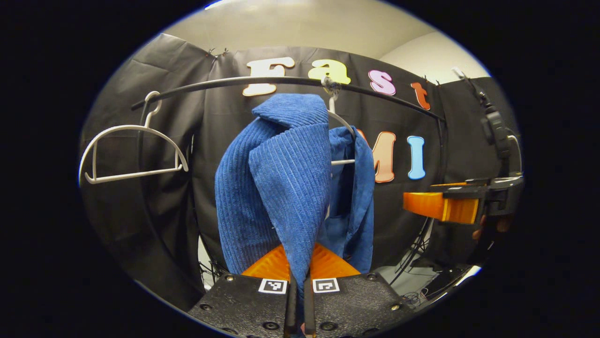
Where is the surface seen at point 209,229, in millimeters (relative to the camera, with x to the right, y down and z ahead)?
(-476, 346, 633)

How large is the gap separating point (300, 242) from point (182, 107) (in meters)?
0.799

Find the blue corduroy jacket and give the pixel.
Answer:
(281, 179)

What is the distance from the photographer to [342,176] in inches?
13.35

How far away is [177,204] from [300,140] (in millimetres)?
686

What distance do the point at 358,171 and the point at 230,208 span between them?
27.9 centimetres

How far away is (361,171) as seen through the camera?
312 millimetres

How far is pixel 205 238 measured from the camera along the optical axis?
64.5 centimetres

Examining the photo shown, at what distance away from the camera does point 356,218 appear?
1.007 feet

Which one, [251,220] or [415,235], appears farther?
[415,235]

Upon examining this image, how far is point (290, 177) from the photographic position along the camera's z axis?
0.097 meters

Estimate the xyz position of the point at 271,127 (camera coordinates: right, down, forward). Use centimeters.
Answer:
(-2.4, -4.2, 11.9)

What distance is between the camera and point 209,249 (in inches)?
26.01

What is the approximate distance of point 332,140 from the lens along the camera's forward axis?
294 millimetres

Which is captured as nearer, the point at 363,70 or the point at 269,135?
the point at 269,135

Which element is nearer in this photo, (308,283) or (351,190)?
(308,283)

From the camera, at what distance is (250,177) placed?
0.112 metres

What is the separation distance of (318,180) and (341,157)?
0.800 feet
